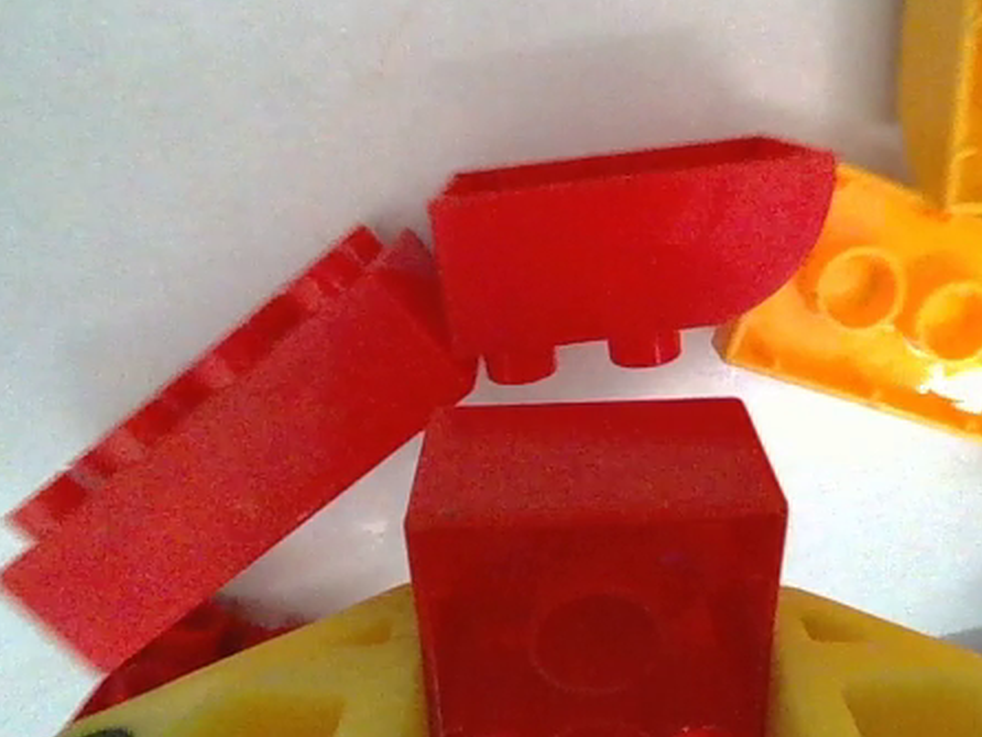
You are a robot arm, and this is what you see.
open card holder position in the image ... not found
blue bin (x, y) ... not visible
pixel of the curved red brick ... (633, 249)
